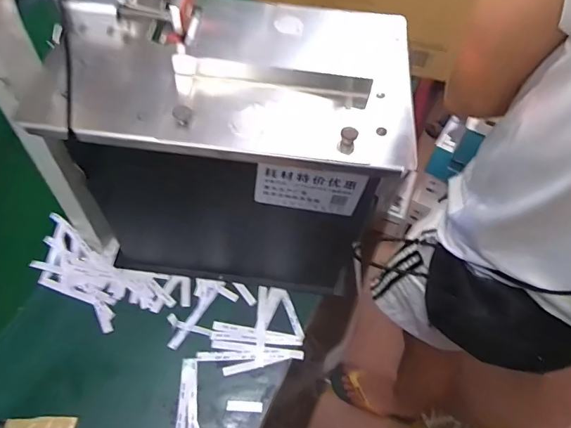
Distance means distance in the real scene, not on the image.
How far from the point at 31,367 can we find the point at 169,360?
0.170 metres

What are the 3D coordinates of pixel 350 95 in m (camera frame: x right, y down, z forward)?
(0.059, -0.108, 0.391)

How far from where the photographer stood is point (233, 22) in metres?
0.460

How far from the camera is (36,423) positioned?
467 millimetres

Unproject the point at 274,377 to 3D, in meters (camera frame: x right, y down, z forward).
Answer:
(-0.014, 0.207, 0.529)

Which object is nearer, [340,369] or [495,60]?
[495,60]

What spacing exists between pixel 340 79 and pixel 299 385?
959mm

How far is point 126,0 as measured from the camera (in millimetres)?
437

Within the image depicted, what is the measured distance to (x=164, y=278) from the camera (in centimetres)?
59.0

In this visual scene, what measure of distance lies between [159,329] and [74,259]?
168mm

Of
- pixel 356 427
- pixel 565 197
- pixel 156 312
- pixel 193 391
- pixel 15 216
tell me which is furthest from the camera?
pixel 356 427

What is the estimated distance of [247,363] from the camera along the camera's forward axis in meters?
0.533

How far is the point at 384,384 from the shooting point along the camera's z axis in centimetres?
121.0

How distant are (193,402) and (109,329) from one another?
0.487 feet

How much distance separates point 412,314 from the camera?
0.767 meters

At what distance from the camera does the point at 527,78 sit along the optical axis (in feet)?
1.346

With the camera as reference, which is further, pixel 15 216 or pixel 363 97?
pixel 15 216

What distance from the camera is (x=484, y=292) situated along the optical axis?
531 millimetres

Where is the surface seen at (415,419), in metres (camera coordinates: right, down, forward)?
(0.374, 0.592, 1.206)

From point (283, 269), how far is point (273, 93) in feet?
0.963

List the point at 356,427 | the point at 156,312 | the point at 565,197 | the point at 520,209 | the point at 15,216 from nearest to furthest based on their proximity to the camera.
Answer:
1. the point at 565,197
2. the point at 520,209
3. the point at 156,312
4. the point at 15,216
5. the point at 356,427

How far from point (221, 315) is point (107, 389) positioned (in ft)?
0.541

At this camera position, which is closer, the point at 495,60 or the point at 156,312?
the point at 495,60
